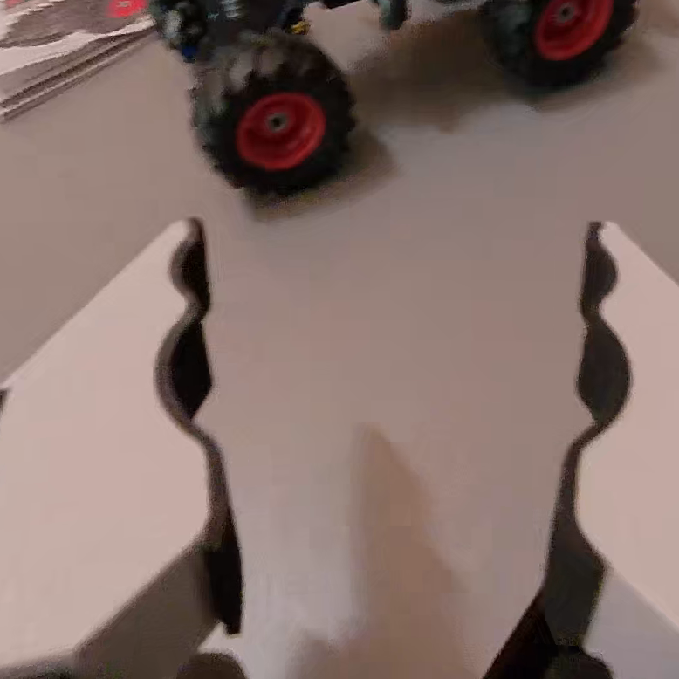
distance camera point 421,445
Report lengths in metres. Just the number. 0.196
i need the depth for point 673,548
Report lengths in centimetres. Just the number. 7.0
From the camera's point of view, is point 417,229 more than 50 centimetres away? No
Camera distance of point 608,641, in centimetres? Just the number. 7.0
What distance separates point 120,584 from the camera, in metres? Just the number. 0.071
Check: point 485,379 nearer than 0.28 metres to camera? Yes
